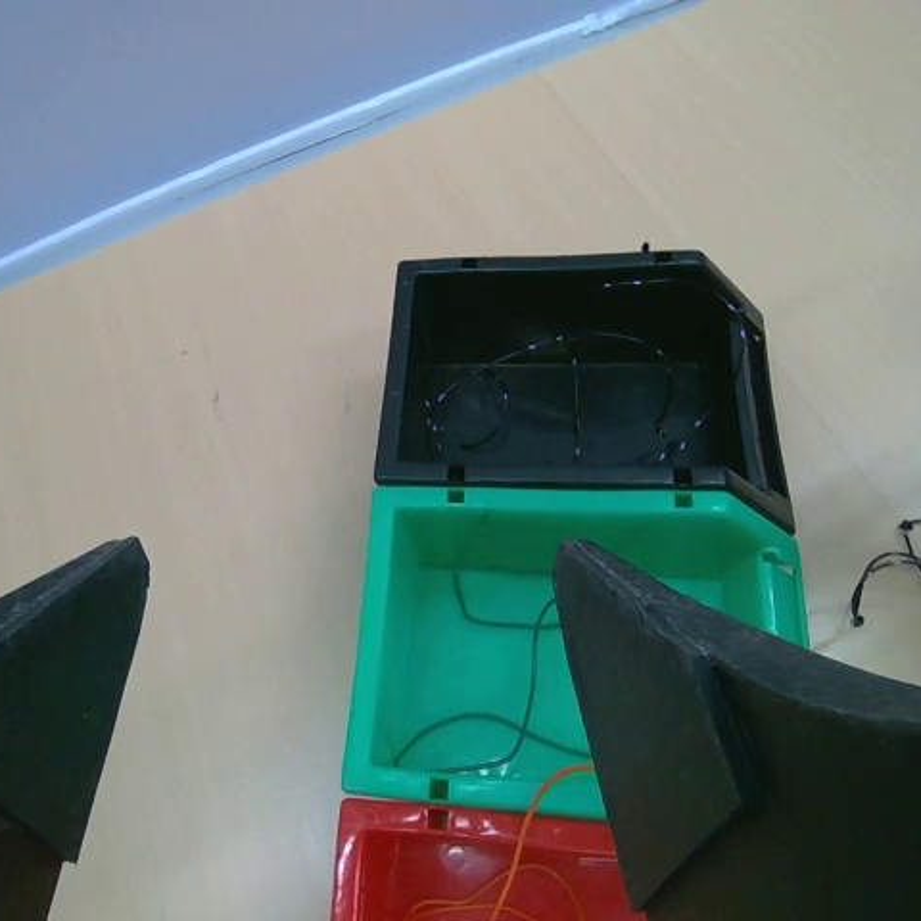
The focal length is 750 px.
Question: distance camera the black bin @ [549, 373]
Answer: The depth is 408 mm.

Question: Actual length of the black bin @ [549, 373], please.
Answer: Somewhere around 179 mm.

